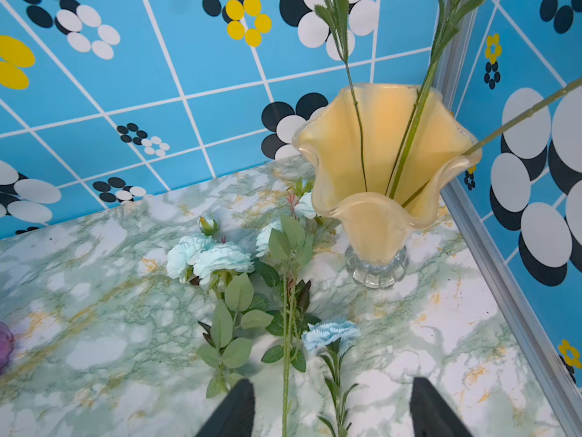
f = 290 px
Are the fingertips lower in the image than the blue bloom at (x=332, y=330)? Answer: yes
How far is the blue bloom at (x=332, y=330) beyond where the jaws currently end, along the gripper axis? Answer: around 187 mm
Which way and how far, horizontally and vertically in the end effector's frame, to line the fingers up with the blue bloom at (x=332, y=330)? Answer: 8 mm to the right, 159 mm down
